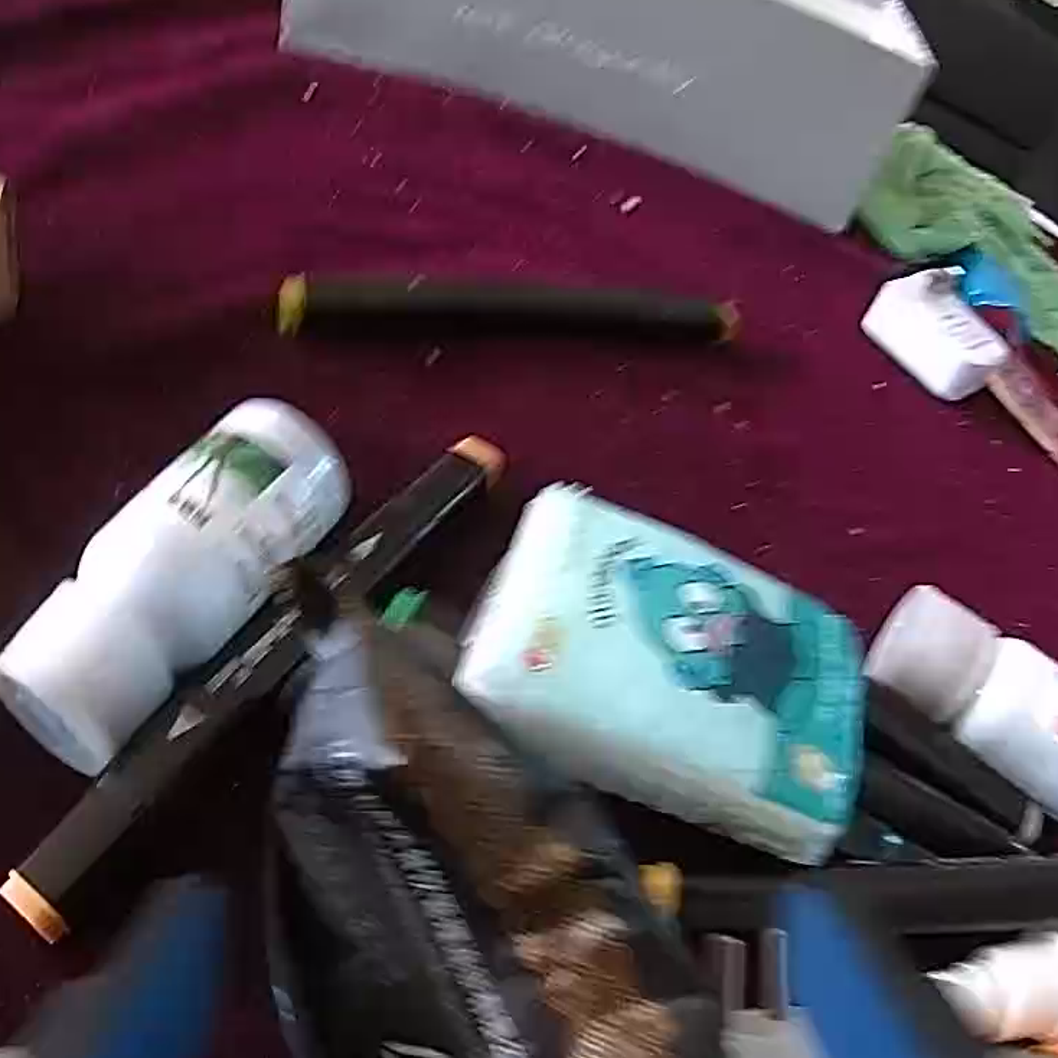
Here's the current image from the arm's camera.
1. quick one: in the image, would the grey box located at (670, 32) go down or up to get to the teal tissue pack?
down
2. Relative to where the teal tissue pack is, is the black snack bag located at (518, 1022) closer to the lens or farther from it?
closer
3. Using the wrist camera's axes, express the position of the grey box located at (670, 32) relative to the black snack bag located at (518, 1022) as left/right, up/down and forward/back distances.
2.6 inches to the right, 12.0 inches up and 7.4 inches forward
